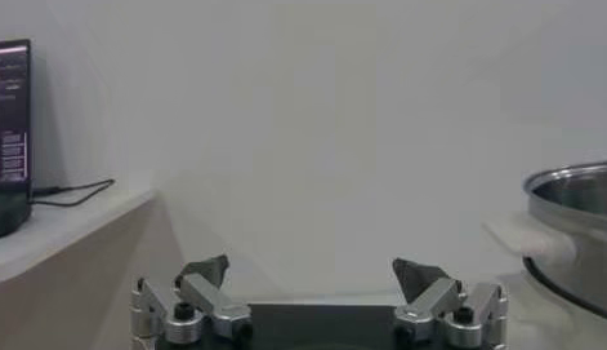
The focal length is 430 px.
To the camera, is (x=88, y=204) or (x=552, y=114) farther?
(x=552, y=114)

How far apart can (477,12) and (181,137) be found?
0.49 m

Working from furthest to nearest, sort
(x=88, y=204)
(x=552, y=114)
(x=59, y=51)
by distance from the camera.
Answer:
(x=59, y=51) > (x=552, y=114) > (x=88, y=204)

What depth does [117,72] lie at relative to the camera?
0.68m

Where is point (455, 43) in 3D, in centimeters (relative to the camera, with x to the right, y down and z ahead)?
(22.5, -19.5, 62.4)

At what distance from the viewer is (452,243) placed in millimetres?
672

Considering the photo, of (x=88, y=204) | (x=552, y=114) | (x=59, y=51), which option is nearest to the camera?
(x=88, y=204)

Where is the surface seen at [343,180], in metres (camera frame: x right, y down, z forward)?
(0.062, 0.008, 0.671)

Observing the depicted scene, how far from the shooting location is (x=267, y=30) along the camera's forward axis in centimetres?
64.7

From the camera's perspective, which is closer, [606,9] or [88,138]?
[606,9]

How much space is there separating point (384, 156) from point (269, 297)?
0.977ft

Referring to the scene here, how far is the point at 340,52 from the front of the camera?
2.105 feet

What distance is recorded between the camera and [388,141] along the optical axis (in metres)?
0.66

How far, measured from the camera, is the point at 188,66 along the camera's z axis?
66.6cm

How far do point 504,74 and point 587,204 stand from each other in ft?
0.77

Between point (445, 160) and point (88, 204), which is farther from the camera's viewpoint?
point (445, 160)

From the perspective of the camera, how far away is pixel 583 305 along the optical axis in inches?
12.92

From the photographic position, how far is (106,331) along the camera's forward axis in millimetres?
741

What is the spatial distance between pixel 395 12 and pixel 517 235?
39.8 centimetres

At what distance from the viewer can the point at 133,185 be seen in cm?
69.8

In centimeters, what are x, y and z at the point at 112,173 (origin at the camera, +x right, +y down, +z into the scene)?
(-32.0, -0.2, 70.3)

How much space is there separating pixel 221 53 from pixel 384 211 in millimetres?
357

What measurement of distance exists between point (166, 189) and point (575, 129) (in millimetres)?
639
